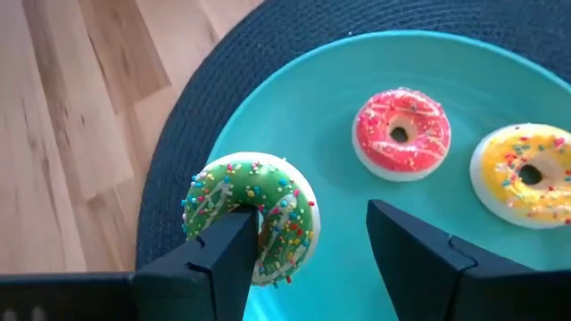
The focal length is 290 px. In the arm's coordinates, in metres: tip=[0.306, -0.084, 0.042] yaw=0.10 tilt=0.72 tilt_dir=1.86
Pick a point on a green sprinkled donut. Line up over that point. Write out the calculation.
Green sprinkled donut: at (285, 201)
Where the gripper would land: (319, 210)
Offset right in the image ≈ -0.009 m
Offset up in the image ≈ 0.001 m
Image right, in the arm's axes = (cos(yaw), sin(yaw)) = (cos(0.10), sin(0.10)) = (0.995, 0.100)
Image up, in the arm's axes = (-sin(yaw), cos(yaw)) = (-0.100, 0.995)
Move = offset right × image right + offset up × image up = -0.009 × (0.995, 0.100) + 0.001 × (-0.100, 0.995) = (-0.009, 0.000) m
Target = tip + move = (0.306, -0.084) + (-0.009, 0.000) = (0.297, -0.084) m
Distance to move = √((-0.009)² + 0.000²) = 0.009 m
Already lined up (within 0.02 m)? 0.009 < 0.02, so yes
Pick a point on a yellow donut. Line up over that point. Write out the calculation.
Yellow donut: at (529, 174)
Where the gripper would land: (319, 210)
Offset right in the image ≈ 0.104 m
Offset up in the image ≈ 0.024 m
Image right, in the arm's axes = (cos(yaw), sin(yaw)) = (cos(0.10), sin(0.10)) = (0.995, 0.100)
Image up, in the arm's axes = (-sin(yaw), cos(yaw)) = (-0.100, 0.995)
Move = offset right × image right + offset up × image up = 0.104 × (0.995, 0.100) + 0.024 × (-0.100, 0.995) = (0.101, 0.034) m
Target = tip + move = (0.306, -0.084) + (0.101, 0.034) = (0.407, -0.050) m
Distance to move = √(0.101² + 0.034²) = 0.107 m
Already lined up (within 0.02 m)? 0.107 ≥ 0.02, so no
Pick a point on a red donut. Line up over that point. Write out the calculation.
Red donut: at (402, 134)
Where the gripper would land: (319, 210)
Offset right in the image ≈ 0.045 m
Offset up in the image ≈ 0.049 m
Image right, in the arm's axes = (cos(yaw), sin(yaw)) = (cos(0.10), sin(0.10)) = (0.995, 0.100)
Image up, in the arm's axes = (-sin(yaw), cos(yaw)) = (-0.100, 0.995)
Move = offset right × image right + offset up × image up = 0.045 × (0.995, 0.100) + 0.049 × (-0.100, 0.995) = (0.040, 0.053) m
Target = tip + move = (0.306, -0.084) + (0.040, 0.053) = (0.346, -0.031) m
Distance to move = √(0.040² + 0.053²) = 0.066 m
Already lined up (within 0.02 m)? 0.066 ≥ 0.02, so no
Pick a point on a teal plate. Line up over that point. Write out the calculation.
Teal plate: at (340, 80)
Where the gripper would land: (319, 210)
Offset right in the image ≈ 0.012 m
Offset up in the image ≈ 0.081 m
Image right, in the arm's axes = (cos(yaw), sin(yaw)) = (cos(0.10), sin(0.10)) = (0.995, 0.100)
Image up, in the arm's axes = (-sin(yaw), cos(yaw)) = (-0.100, 0.995)
Move = offset right × image right + offset up × image up = 0.012 × (0.995, 0.100) + 0.081 × (-0.100, 0.995) = (0.004, 0.082) m
Target = tip + move = (0.306, -0.084) + (0.004, 0.082) = (0.310, -0.002) m
Distance to move = √(0.004² + 0.082²) = 0.082 m
Already lined up (within 0.02 m)? 0.082 ≥ 0.02, so no
